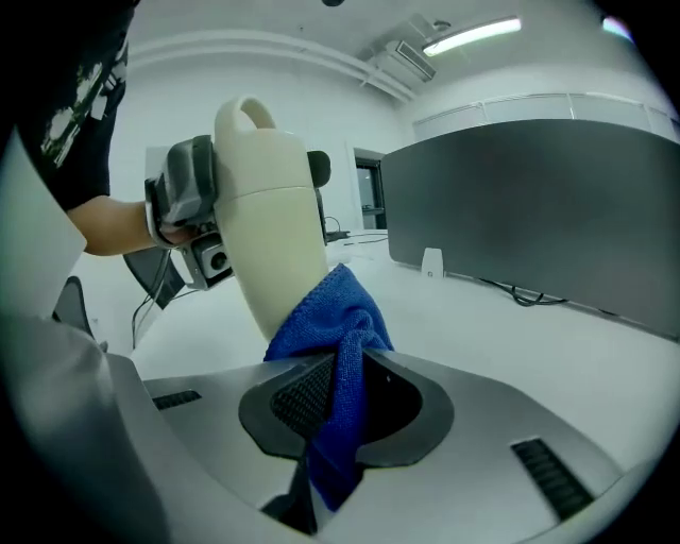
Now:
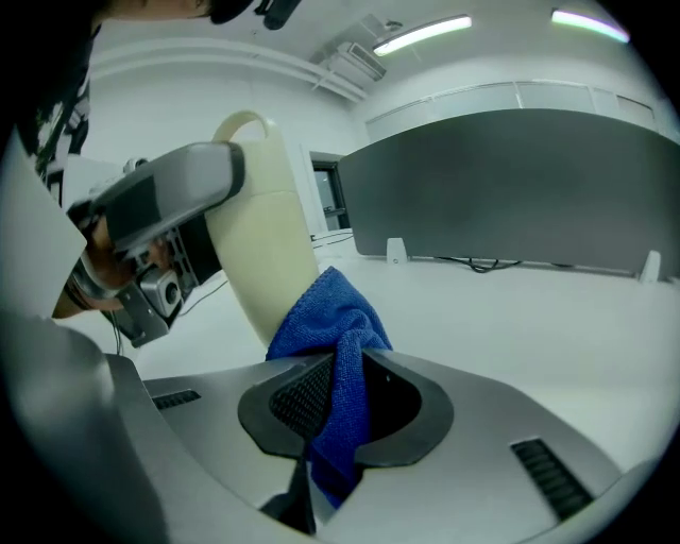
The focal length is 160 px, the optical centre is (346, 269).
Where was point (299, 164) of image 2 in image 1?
[342, 159]
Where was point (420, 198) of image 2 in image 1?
[468, 207]
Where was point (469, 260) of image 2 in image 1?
[511, 288]
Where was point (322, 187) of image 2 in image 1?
[363, 184]
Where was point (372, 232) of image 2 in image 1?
[408, 238]
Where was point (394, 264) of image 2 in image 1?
[428, 276]
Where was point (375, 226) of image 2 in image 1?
[412, 233]
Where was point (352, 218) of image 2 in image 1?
[388, 220]
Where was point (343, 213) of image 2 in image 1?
[382, 212]
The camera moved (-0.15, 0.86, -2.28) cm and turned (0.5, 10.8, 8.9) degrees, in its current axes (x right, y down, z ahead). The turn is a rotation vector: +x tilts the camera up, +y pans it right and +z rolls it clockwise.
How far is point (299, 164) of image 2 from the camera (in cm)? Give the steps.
Same point in image 1: (342, 159)
Lens distortion: too large to triangulate
Estimated depth: about 168.0 cm
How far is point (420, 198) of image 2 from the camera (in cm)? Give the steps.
Same point in image 1: (468, 207)
Lens distortion: too large to triangulate
Estimated depth: about 26.7 cm
